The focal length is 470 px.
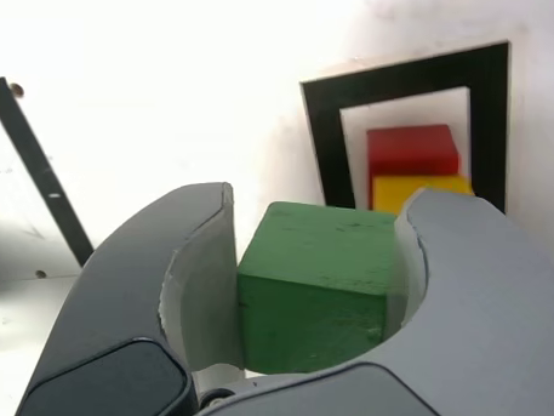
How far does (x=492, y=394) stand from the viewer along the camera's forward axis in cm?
5.8

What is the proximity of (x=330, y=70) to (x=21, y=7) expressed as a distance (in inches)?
6.69

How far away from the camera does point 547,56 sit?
0.752 ft

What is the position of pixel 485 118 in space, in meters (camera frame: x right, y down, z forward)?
(0.103, -0.044, 0.248)

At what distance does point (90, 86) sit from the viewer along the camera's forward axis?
0.268 m

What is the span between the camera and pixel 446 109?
0.248 metres

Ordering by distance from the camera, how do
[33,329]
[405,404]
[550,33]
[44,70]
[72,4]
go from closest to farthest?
[405,404], [550,33], [72,4], [44,70], [33,329]

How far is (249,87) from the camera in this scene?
25.6 cm

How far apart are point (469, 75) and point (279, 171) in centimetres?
10.8

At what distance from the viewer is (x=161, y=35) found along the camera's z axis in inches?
9.74

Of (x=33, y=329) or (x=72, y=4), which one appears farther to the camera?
(x=33, y=329)

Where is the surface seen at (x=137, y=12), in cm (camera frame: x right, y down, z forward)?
(-7.2, -10.1, 24.3)

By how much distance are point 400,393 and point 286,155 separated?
0.221m

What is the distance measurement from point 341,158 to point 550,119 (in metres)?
0.102

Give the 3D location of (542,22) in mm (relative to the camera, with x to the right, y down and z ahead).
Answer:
(116, -81, 223)

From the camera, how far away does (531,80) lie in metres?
0.236

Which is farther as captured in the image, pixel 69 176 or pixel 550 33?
pixel 69 176

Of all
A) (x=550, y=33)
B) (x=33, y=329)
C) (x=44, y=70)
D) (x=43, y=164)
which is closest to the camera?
(x=550, y=33)

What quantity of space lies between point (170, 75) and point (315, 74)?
0.258ft

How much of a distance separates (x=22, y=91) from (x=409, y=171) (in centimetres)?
22.6

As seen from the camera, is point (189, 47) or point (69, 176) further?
point (69, 176)

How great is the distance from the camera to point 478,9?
22.3 centimetres

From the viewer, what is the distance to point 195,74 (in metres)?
0.256
